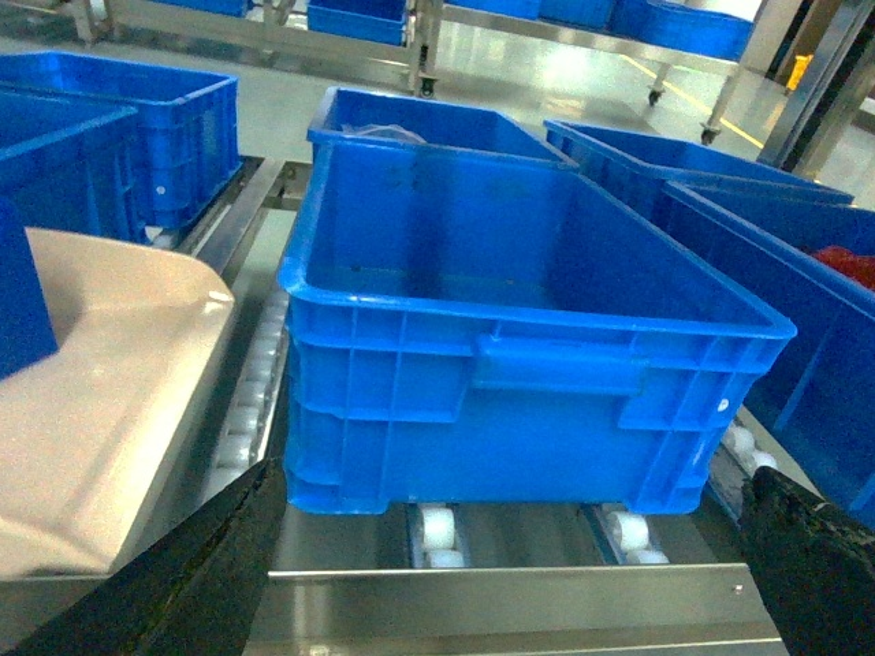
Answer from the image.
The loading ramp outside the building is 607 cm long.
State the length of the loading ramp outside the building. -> 607 cm
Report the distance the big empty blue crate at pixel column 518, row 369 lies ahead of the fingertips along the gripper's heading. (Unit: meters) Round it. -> about 0.19 m
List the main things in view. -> Several blue plastic crates, a tan curved panel or container, metal racks with white rollers, and dark gripper fingers are in view.
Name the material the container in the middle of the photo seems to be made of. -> Blue plastic
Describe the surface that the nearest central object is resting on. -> It rests on a metal rack fitted with rows of small white rollers.
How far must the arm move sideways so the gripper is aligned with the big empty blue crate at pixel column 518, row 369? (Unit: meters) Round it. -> right 0.03 m
